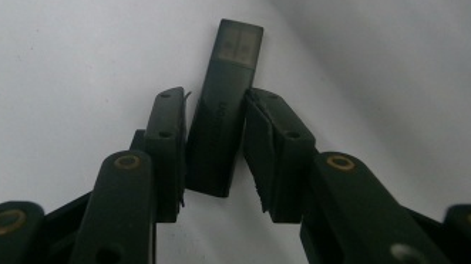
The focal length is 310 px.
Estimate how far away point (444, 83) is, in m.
0.110
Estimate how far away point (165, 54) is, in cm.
11.8
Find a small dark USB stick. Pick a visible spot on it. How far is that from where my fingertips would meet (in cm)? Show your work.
Where the fingertips would meet: pixel (216, 124), depth ≈ 11.2 cm
Small dark USB stick: pixel (215, 129), depth ≈ 9.2 cm
Ahead = object depth − fingertip depth = 9.2 − 11.2 = -2.0 cm
Right of the fingertips ≈ -0.2 cm
Down from the fingertips ≈ 0.0 cm
Distance = √(ahead² + right² + down²) = √((-2.0)² + (-0.2)² + 0.0²) = 2.0 cm
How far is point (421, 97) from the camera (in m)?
0.110
